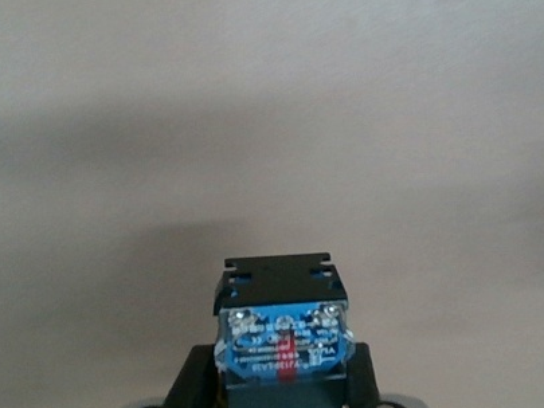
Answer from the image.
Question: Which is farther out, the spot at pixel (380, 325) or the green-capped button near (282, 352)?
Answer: The spot at pixel (380, 325)

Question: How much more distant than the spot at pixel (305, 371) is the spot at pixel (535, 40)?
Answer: 8.9 cm

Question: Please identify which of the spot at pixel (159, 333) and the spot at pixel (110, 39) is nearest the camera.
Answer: The spot at pixel (110, 39)

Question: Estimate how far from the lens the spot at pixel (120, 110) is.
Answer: 24.0 cm

